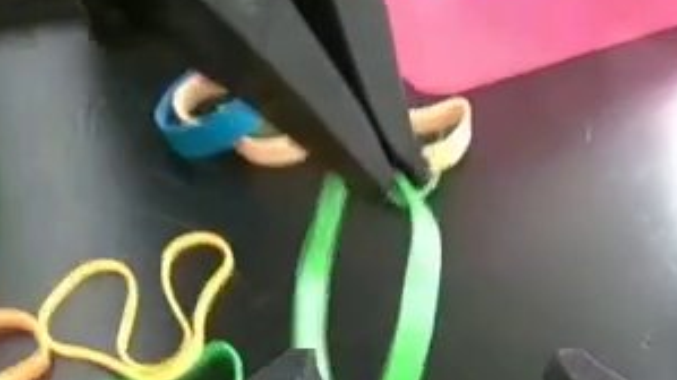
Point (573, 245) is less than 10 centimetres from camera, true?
No.
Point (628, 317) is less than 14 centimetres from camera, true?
No.
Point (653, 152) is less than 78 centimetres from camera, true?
Yes.
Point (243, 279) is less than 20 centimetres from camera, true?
No.
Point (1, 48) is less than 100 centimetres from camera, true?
Yes.
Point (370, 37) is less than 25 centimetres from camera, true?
Yes.
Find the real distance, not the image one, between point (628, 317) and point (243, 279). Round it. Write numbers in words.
Fifteen centimetres.
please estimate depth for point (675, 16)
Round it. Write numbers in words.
Forty-five centimetres.
